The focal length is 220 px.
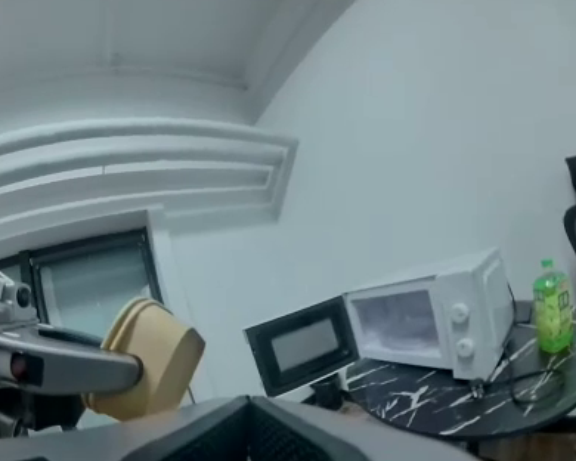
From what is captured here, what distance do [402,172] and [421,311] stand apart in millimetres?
743

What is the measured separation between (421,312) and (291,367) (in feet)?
1.510

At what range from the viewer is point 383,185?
4.007 feet

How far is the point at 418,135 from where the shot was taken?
1050 millimetres

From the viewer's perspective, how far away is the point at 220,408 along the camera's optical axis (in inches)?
3.12

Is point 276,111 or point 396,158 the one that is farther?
point 276,111

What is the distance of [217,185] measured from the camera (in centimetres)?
177.0

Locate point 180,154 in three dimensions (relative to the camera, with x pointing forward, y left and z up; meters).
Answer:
(1.309, 0.648, 0.501)

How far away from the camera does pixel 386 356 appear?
58.9cm

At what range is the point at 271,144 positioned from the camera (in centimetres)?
157.7

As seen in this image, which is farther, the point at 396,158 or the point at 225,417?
the point at 396,158

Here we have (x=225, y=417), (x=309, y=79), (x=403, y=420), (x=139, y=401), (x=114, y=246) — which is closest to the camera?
(x=225, y=417)

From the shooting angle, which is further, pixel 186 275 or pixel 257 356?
pixel 186 275

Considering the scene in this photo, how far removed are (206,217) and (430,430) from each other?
5.404ft

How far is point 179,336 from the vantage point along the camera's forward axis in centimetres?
14.6

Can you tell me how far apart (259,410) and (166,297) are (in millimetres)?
1336

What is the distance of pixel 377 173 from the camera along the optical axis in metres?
1.240

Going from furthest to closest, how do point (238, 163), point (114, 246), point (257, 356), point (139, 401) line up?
point (238, 163)
point (114, 246)
point (257, 356)
point (139, 401)

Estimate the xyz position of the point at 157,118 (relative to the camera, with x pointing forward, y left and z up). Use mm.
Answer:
(1067, 671, 637)

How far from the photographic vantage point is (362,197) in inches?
52.05

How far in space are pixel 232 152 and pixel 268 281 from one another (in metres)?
0.974

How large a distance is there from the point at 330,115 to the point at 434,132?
656 mm

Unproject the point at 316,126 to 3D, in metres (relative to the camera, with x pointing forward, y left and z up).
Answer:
(1.516, -0.202, 0.705)
